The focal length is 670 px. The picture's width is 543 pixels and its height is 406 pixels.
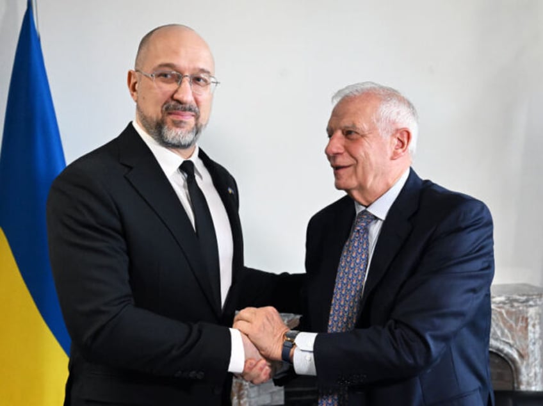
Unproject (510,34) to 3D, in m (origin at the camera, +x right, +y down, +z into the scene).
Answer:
(1.38, -0.98, 3.87)

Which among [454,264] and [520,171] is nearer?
[454,264]

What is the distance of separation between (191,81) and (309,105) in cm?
155

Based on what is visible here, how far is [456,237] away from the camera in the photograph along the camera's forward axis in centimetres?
191

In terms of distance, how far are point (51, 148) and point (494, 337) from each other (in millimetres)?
2460

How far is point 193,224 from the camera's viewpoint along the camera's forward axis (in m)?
2.03

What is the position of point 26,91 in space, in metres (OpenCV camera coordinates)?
(-1.00, -0.45, 2.73)

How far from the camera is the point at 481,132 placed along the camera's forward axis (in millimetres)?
3871

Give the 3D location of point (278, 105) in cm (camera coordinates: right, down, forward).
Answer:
(4, -51, 350)

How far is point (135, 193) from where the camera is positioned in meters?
1.92

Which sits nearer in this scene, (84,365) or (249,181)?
(84,365)

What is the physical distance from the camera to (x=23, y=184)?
106 inches

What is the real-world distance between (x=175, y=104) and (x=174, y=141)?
114 millimetres

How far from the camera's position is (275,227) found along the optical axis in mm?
3561

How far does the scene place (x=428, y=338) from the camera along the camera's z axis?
1.82 meters

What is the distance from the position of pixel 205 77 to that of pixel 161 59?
0.48 ft

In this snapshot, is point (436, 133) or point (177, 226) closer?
point (177, 226)

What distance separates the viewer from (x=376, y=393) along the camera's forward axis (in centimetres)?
189

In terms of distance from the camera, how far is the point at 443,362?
6.25 feet

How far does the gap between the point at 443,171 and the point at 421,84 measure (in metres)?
0.51

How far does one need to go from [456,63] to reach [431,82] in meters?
0.19
